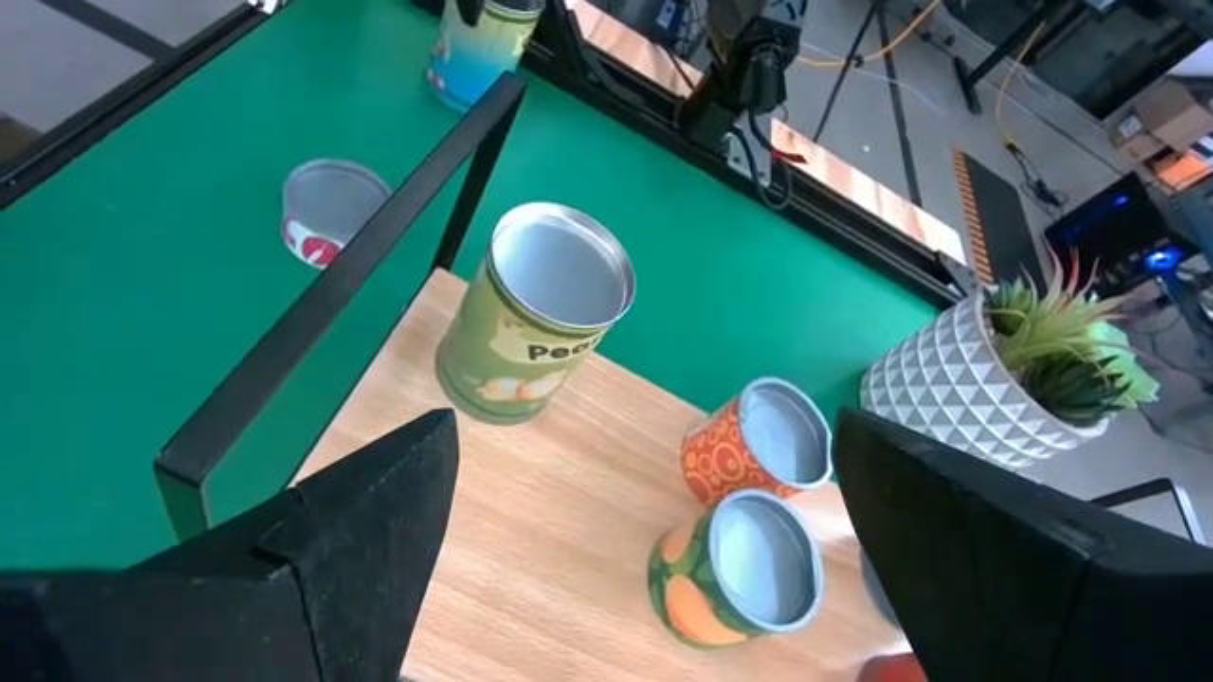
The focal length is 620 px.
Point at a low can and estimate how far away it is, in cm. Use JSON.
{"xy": [760, 446], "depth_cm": 32.9}
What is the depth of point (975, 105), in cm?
385.6
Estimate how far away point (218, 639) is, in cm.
4.8
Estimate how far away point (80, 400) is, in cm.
28.1
